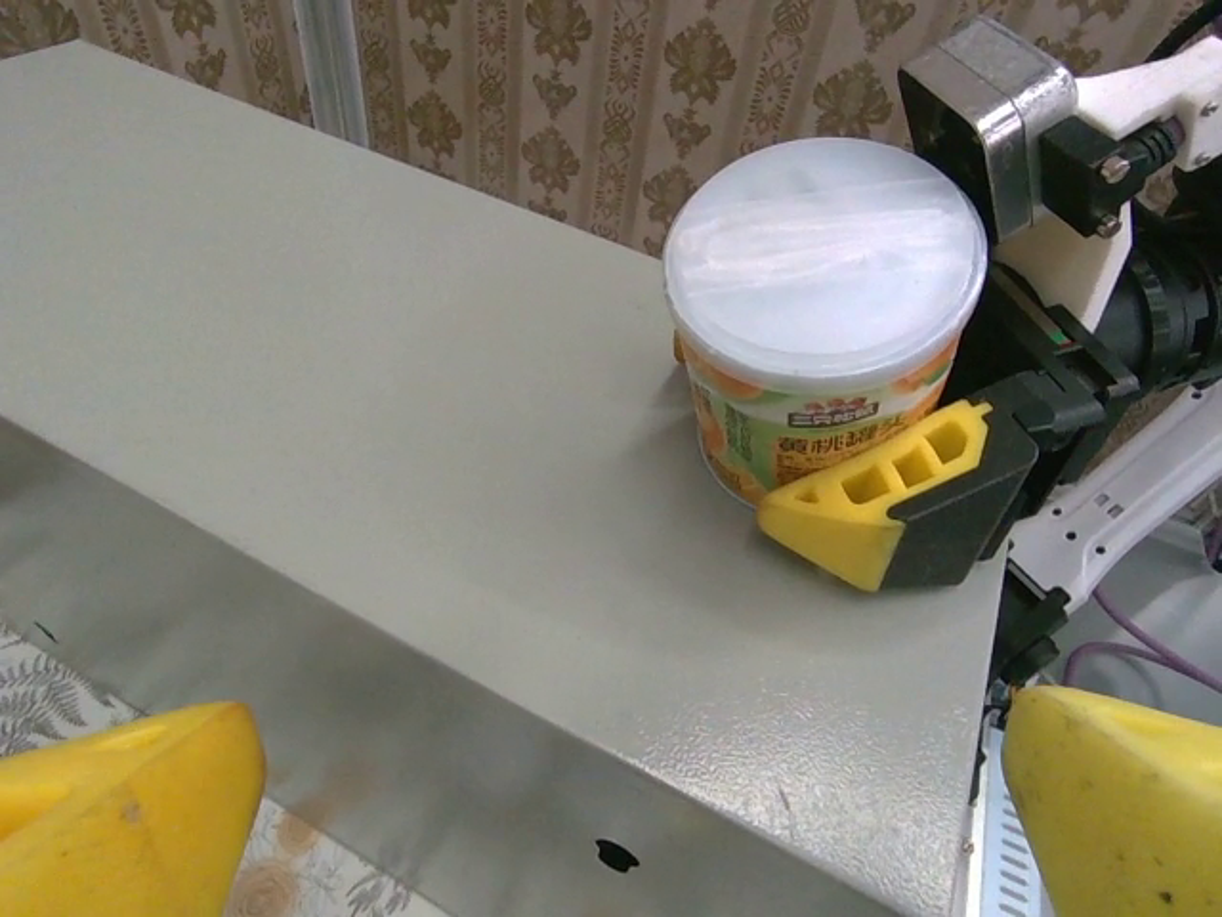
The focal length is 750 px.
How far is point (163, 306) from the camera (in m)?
0.28
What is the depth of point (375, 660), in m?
0.21
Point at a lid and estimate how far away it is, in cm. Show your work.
Position in the image: (825, 258)
Edge pixels: (665, 270), (985, 255)
Apparent size = √((985 − 665)² + (270 − 255)²) = 320 px
True size ≈ 7.6 cm
Distance from the camera = focal length × true size ÷ apparent size = 750 × 7.6 ÷ 320 = 17.8 cm
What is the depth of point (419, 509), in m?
0.23
